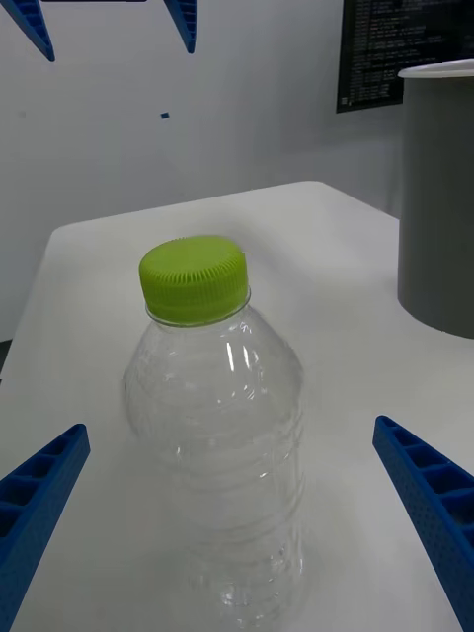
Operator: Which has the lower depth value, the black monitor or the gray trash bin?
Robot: the gray trash bin
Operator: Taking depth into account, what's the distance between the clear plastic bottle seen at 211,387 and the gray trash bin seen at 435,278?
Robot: 337 millimetres
